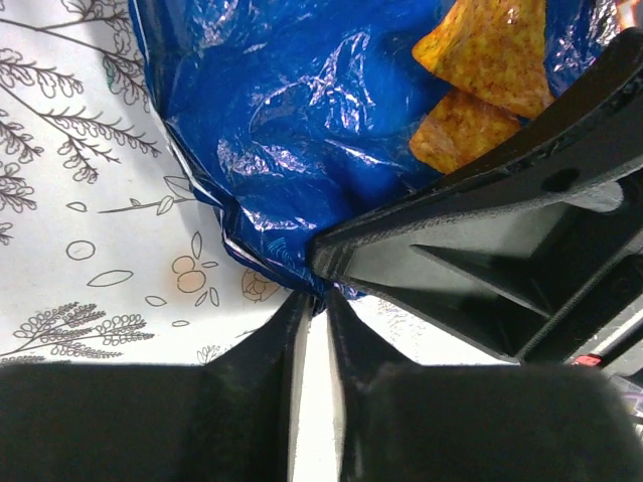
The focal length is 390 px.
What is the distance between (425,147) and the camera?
14.0 cm

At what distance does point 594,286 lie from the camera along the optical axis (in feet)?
0.37

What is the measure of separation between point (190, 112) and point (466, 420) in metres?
0.10

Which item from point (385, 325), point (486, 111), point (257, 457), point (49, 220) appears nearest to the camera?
point (257, 457)

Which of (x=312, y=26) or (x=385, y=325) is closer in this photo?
(x=312, y=26)

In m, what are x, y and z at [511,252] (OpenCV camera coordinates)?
(0.062, 0.004, 0.126)

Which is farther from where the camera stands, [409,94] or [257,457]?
[409,94]

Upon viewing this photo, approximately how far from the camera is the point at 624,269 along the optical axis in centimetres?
10.6

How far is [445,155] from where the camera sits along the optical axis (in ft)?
0.47

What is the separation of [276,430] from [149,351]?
0.07m

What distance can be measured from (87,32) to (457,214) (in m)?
0.10

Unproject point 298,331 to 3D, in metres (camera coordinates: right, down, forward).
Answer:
(-0.007, 0.026, 0.111)

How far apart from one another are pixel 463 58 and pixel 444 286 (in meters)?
0.08

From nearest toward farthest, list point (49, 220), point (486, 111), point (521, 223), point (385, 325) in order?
point (49, 220) < point (521, 223) < point (486, 111) < point (385, 325)

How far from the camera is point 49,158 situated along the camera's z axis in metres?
0.09

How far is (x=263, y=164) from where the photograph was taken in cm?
11.8

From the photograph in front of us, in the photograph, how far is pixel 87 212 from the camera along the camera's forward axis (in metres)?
0.10

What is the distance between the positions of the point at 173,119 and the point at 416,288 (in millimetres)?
94

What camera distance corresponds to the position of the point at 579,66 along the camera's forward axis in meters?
0.15

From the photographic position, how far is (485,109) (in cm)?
14.1

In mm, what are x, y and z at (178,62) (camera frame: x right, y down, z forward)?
(-35, -44, 97)

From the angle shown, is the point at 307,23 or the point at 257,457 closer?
the point at 257,457

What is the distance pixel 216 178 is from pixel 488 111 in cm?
10.0
